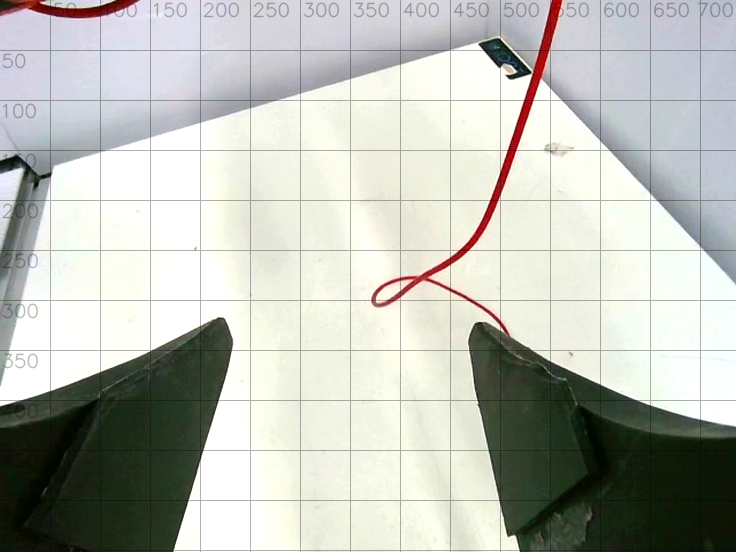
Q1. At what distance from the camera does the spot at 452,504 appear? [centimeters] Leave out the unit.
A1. 33.0

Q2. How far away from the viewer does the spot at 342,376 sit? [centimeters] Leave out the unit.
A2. 40.1

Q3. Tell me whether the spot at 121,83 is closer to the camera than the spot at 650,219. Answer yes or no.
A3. no

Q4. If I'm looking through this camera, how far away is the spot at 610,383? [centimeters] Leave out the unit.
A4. 36.3

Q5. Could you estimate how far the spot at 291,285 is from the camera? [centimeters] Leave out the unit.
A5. 46.7

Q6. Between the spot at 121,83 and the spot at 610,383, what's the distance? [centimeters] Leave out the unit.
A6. 70.2

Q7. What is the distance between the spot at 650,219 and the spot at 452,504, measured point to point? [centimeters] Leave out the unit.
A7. 34.0

